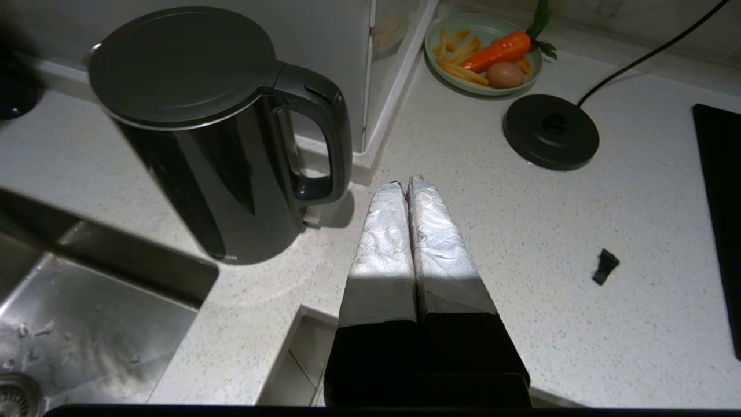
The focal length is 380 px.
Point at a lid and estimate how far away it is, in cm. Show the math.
Position in the image: (183, 65)
Endpoints: (91, 85), (272, 49)
Apparent size = √((272 - 91)² + (85 - 49)²) = 185 px
Actual size ≈ 12.1 cm
Depth = focal length · actual size / apparent size = 380 · 12.1 / 185 = 24.9 cm
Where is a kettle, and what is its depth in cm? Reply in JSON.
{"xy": [199, 94], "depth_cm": 24.5}
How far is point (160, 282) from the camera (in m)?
0.521
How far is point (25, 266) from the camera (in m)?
0.524
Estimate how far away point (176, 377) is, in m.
0.367
